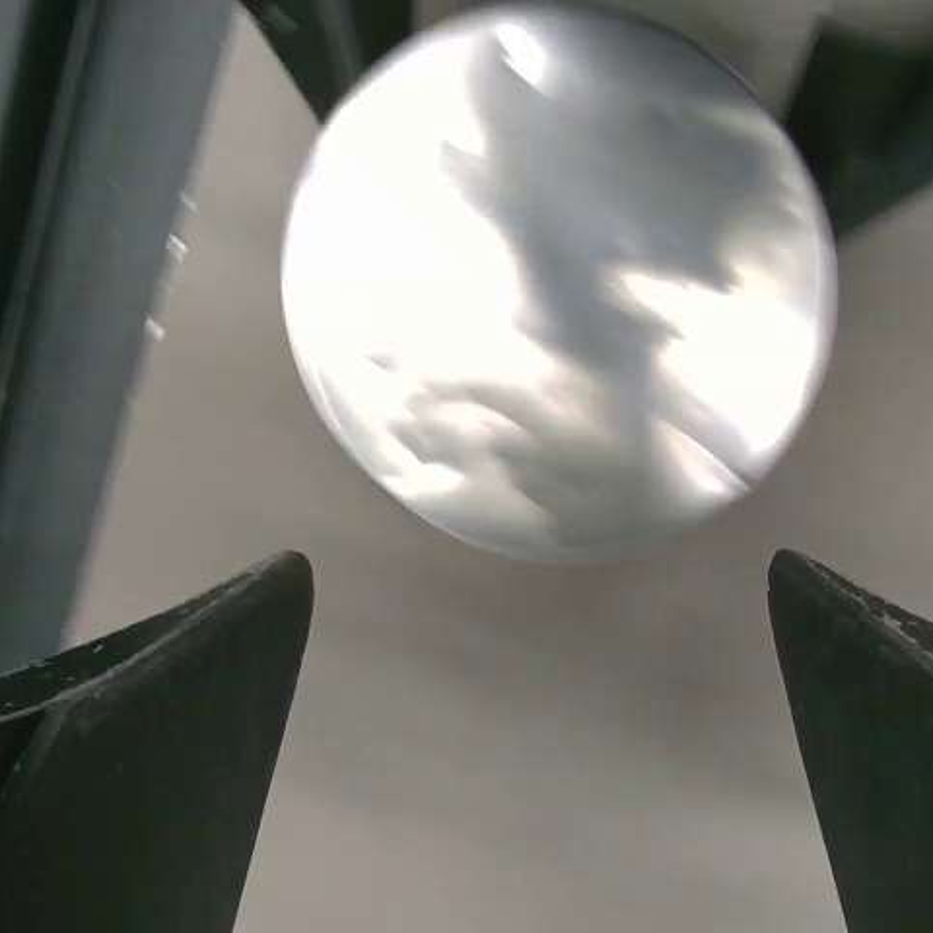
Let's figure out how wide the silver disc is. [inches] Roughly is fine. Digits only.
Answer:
3
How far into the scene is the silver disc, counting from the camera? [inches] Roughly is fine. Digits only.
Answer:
4
